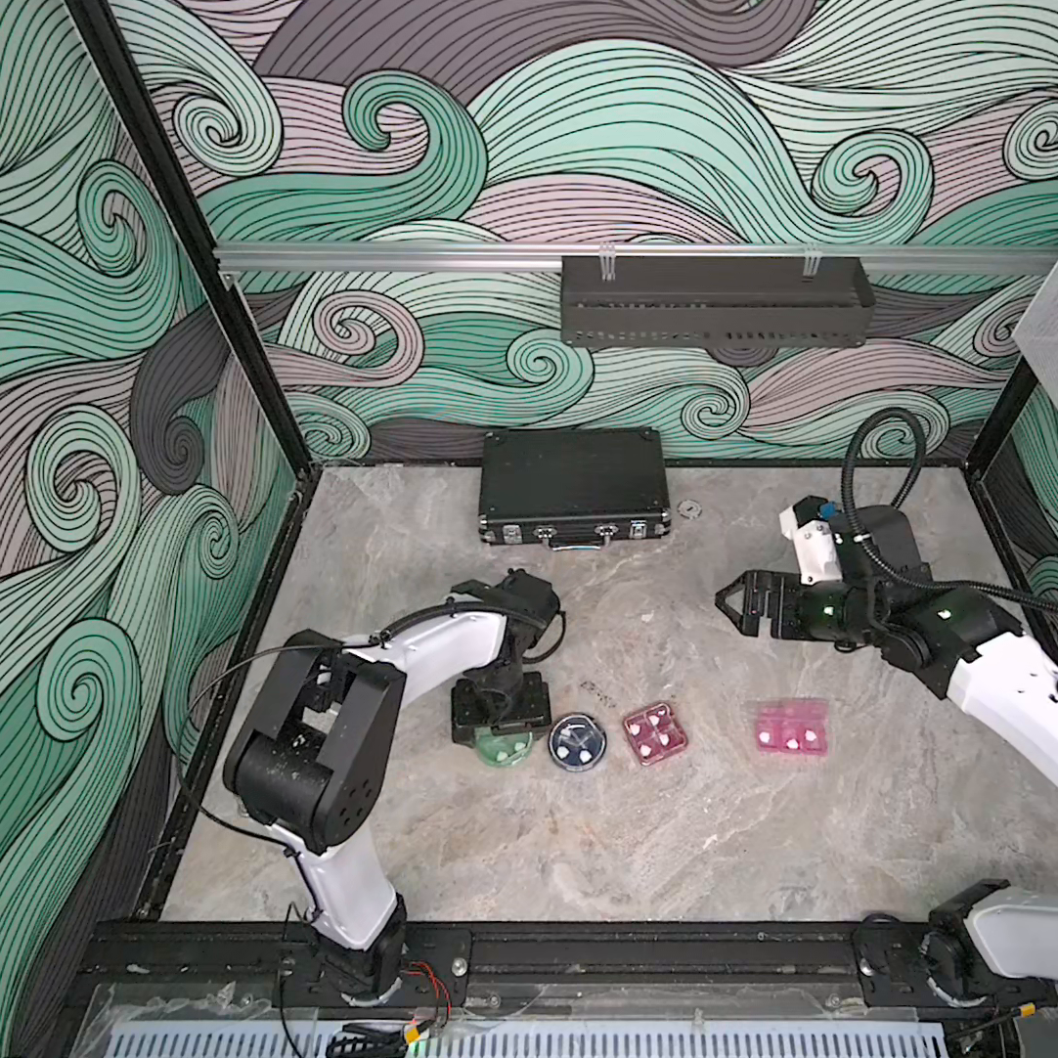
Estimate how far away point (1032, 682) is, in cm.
50.8
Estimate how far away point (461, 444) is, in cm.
123.6
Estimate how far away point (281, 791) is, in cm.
48.0
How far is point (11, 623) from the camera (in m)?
0.68
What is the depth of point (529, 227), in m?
0.97
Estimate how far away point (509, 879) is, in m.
0.81
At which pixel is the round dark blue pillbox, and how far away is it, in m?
(576, 741), 0.901 m
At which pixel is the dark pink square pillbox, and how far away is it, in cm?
(654, 732), 91.0 cm
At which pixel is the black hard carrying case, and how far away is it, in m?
(587, 491), 1.131 m
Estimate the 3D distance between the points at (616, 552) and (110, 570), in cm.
65.6
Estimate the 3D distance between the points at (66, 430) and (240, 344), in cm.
36.3
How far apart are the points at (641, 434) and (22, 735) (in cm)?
88.3
